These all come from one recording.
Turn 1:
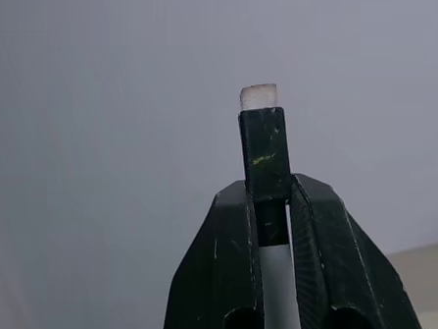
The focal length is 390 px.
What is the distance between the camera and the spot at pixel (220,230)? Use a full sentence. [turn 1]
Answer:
The spot at pixel (220,230) has a depth from the camera of 76 millimetres.
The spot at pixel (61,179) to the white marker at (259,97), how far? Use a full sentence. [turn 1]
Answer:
Between the spot at pixel (61,179) and the white marker at (259,97), the distance is 774 millimetres.
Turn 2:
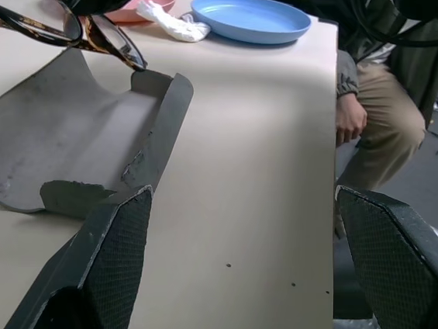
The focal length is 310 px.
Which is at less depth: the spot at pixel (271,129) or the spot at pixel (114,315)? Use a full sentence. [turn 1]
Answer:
From the camera's viewpoint, the closer of the spot at pixel (271,129) and the spot at pixel (114,315) is the spot at pixel (271,129).
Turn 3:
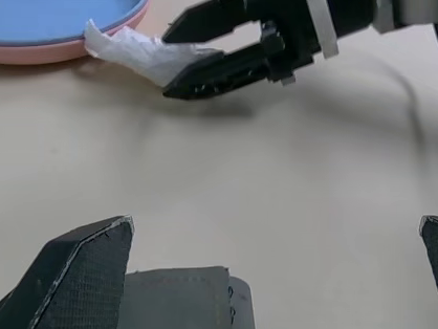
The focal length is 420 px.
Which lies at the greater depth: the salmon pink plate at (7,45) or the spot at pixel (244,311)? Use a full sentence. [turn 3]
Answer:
From the camera's viewpoint, the farther of the salmon pink plate at (7,45) and the spot at pixel (244,311) is the salmon pink plate at (7,45).
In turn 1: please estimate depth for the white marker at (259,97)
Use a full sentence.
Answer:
Relative to the camera, the white marker at (259,97) sits at a depth of 99 millimetres.
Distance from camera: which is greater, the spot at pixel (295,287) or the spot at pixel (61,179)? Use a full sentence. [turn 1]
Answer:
Comparing the spot at pixel (295,287) with the spot at pixel (61,179), the object at greater depth is the spot at pixel (61,179).
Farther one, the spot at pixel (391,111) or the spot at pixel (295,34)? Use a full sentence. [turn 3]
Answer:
Between the spot at pixel (391,111) and the spot at pixel (295,34), the object deeper in the scene is the spot at pixel (391,111).
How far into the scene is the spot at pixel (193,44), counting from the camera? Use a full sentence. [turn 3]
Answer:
The z-distance from the camera to the spot at pixel (193,44) is 298 millimetres.
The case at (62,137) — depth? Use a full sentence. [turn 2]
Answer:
The camera sees the case at (62,137) at a depth of 242 millimetres.
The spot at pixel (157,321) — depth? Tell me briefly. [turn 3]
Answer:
The spot at pixel (157,321) sits 150 millimetres from the camera.
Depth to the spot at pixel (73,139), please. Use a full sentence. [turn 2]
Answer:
Seen from the camera, the spot at pixel (73,139) lies at a depth of 241 millimetres.
